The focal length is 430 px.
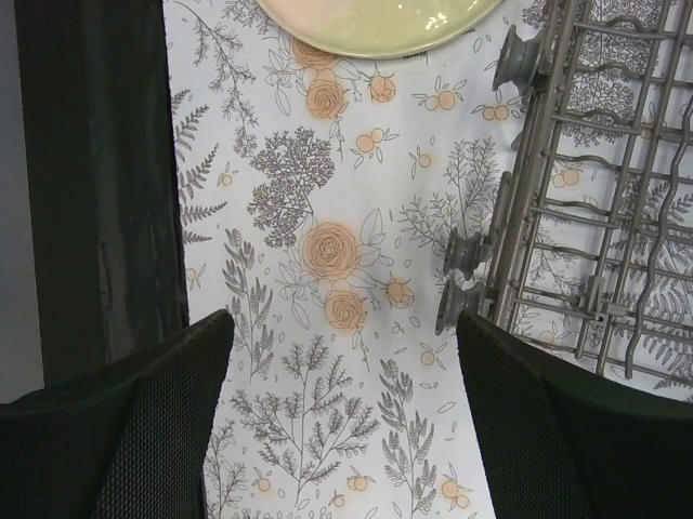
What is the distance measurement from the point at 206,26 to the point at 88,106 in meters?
0.11

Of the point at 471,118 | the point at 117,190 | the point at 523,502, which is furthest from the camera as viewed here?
the point at 117,190

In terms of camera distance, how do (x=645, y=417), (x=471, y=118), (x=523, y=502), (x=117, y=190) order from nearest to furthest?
(x=645, y=417) < (x=523, y=502) < (x=471, y=118) < (x=117, y=190)

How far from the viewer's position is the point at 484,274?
0.28m

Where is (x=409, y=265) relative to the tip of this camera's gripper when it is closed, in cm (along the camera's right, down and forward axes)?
(4.4, -1.8, 13.7)

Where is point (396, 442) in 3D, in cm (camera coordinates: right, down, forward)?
(3.4, 12.1, 28.8)

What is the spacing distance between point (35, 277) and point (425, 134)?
314 mm

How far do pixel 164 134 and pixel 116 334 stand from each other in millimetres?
154

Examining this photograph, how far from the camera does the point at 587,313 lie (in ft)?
0.86

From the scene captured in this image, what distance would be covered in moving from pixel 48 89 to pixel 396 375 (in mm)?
342

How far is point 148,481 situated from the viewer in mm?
87

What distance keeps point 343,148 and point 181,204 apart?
0.412 ft

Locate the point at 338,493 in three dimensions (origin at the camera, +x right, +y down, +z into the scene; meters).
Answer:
(-0.006, 0.159, 0.293)

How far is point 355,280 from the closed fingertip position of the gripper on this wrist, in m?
0.14

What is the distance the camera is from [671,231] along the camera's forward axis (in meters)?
0.26

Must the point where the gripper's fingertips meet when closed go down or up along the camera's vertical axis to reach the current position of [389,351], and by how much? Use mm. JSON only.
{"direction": "down", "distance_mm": 40}

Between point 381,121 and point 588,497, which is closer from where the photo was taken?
point 588,497

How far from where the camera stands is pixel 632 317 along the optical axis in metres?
0.26

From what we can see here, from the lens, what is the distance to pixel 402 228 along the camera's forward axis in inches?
11.30

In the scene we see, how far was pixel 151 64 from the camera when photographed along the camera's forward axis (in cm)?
31.4

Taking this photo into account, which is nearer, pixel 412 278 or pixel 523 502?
pixel 523 502

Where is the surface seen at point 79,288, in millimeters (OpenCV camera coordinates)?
(-204, 18, 322)

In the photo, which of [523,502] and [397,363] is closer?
[523,502]

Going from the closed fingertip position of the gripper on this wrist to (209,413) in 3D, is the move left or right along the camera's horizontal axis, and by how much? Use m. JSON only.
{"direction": "left", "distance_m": 0.039}

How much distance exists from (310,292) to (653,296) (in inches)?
8.65

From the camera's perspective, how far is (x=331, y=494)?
0.29 metres

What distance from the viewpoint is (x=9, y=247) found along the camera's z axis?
0.33 metres
